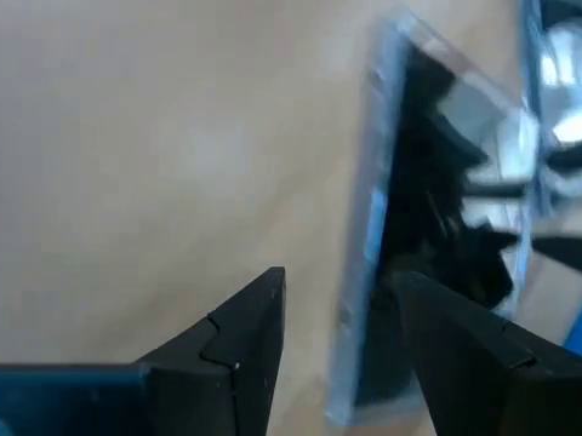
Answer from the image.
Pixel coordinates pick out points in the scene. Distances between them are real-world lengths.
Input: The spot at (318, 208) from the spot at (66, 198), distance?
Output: My estimate is 7.1 centimetres.
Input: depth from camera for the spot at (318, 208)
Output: About 12.9 centimetres from the camera.
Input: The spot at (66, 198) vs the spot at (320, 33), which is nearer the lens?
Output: The spot at (66, 198) is nearer the lens.
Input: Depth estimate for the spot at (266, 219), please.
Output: I'd say 11.7 centimetres.
